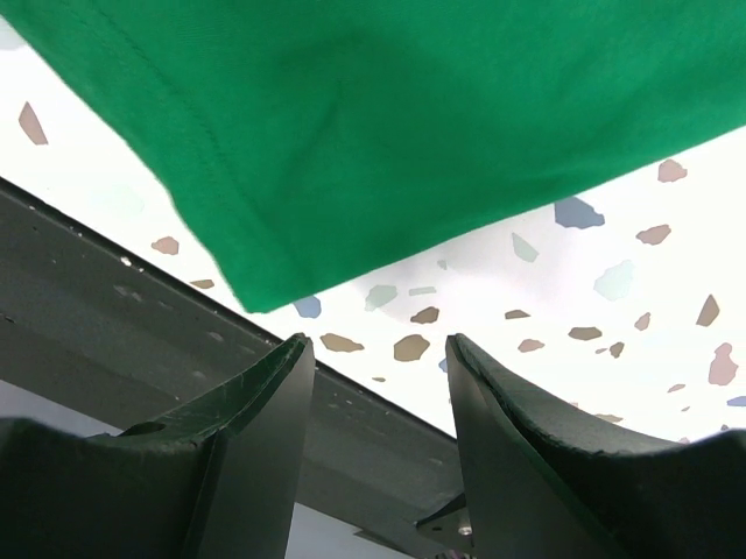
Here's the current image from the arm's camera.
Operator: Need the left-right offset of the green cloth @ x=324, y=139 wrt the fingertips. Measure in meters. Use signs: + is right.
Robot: -0.017
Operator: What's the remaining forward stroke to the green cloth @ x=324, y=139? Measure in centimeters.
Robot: 4.4
